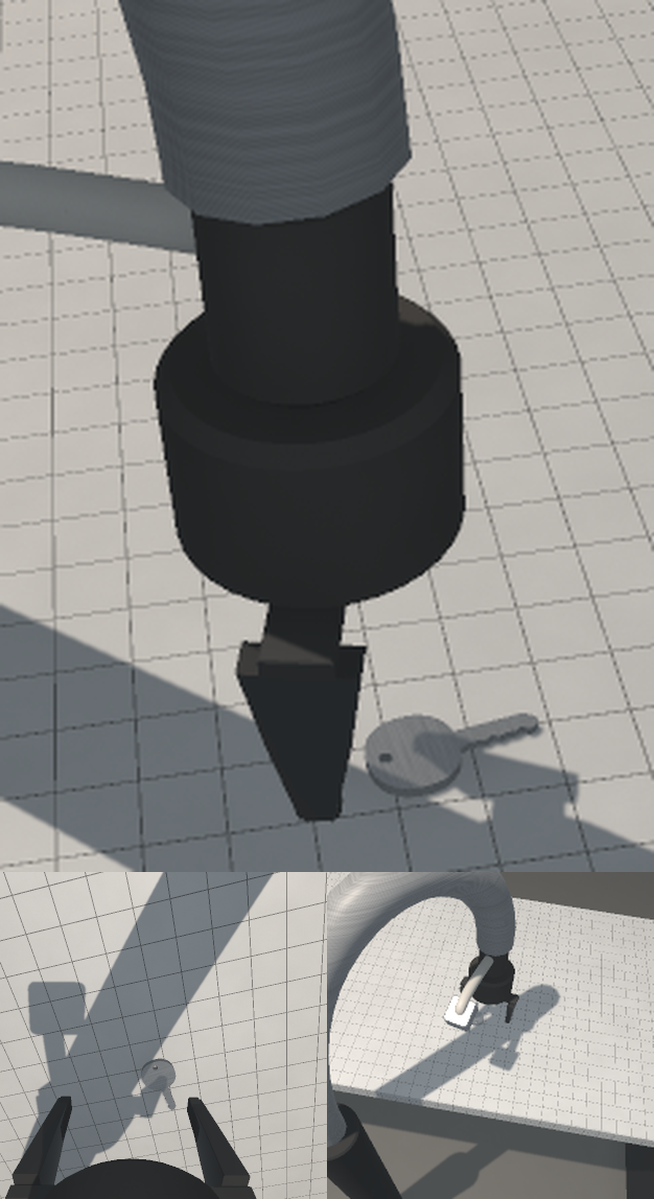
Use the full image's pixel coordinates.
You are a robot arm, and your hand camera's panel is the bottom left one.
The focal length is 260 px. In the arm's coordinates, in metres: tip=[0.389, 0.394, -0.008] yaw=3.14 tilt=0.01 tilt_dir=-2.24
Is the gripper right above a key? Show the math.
Key: pixel (160, 1078)
Spot straight below the gripper: (128, 1056)
Error right in the picture ~ 0.026 m
Error up in the picture ~ -0.018 m
Picture right, in the arm's axes = (cos(yaw), sin(yaw)) = (cos(3.14), sin(3.14)) = (-1.000, 0.002)
Picture up, in the arm's axes = (-sin(yaw), cos(yaw)) = (-0.002, -1.000)
Move = error right * picture right + error up * picture up = 0.026 * (-1.000, 0.002) + (-0.018) * (-0.002, -1.000) = (-0.026, 0.018) m
New position = tip + move = (0.389, 0.394) + (-0.026, 0.018) = (0.363, 0.412) m
Distance to move = sqrt((-0.026)**2 + 0.018**2) = 0.032 m
Lined up (within 0.02 m)? 0.032 >= 0.02, so no
